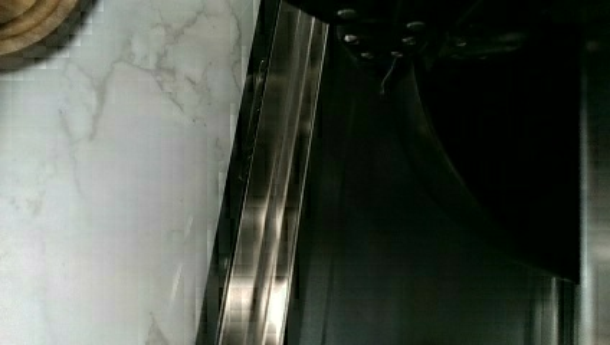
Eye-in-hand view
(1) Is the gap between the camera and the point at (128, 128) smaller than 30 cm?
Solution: Yes
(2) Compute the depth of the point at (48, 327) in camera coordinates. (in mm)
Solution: 212
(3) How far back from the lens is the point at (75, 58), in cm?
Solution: 23
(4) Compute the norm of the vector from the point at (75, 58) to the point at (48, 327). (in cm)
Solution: 14
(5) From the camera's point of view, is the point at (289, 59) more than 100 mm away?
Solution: Yes
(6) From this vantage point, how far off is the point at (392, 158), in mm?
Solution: 261
